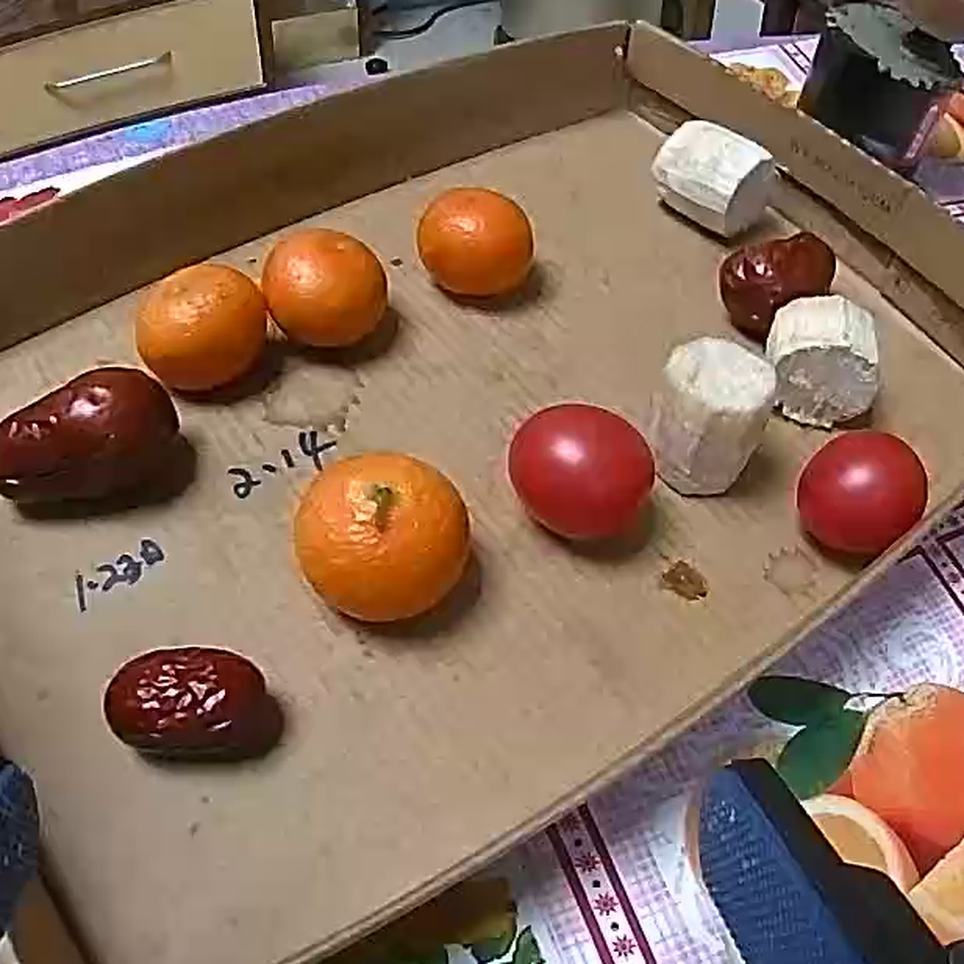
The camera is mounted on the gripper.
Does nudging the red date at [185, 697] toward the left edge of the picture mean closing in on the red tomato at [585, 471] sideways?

no

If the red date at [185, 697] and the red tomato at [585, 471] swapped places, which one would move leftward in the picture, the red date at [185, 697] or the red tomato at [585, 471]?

the red tomato

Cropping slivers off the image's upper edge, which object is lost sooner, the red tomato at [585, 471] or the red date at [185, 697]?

the red tomato

